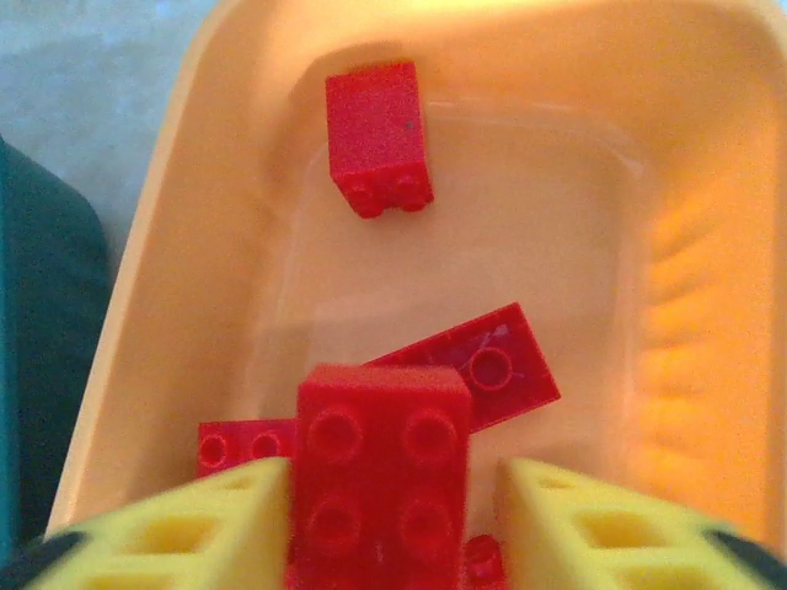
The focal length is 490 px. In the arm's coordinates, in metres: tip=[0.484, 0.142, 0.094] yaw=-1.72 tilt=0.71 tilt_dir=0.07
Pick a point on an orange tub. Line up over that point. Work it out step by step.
Orange tub: pixel (689, 307)
Where the gripper would land: (397, 482)
Gap right in the image ≈ 0.078 m
Gap up in the image ≈ 0.043 m
Image right, in the arm's axes = (cos(yaw), sin(yaw)) = (cos(-1.72), sin(-1.72)) = (-0.149, -0.989)
Image up, in the arm's axes = (-sin(yaw), cos(yaw)) = (0.989, -0.149)
Move = gap right × image right + gap up × image up = 0.078 × (-0.149, -0.989) + 0.043 × (0.989, -0.149) = (0.031, -0.084) m
New position = tip + move = (0.484, 0.142) + (0.031, -0.084) = (0.515, 0.058) m
Distance to move = √(0.031² + (-0.084)²) = 0.090 m
Lined up already (within 0.02 m)? 0.090 ≥ 0.02, so no
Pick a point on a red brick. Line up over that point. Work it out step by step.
Red brick: pixel (381, 430)
Where the gripper would land: (397, 482)
Gap right in the image ≈ 0.000 m
Gap up in the image ≈ 0.010 m
Image right, in the arm's axes = (cos(yaw), sin(yaw)) = (cos(-1.72), sin(-1.72)) = (-0.149, -0.989)
Image up, in the arm's axes = (-sin(yaw), cos(yaw)) = (0.989, -0.149)
Move = gap right × image right + gap up × image up = 0.000 × (-0.149, -0.989) + 0.010 × (0.989, -0.149) = (0.010, -0.001) m
New position = tip + move = (0.484, 0.142) + (0.010, -0.001) = (0.494, 0.141) m
Distance to move = √(0.010² + (-0.001)²) = 0.010 m
Lined up already (within 0.02 m)? 0.010 < 0.02, so yes
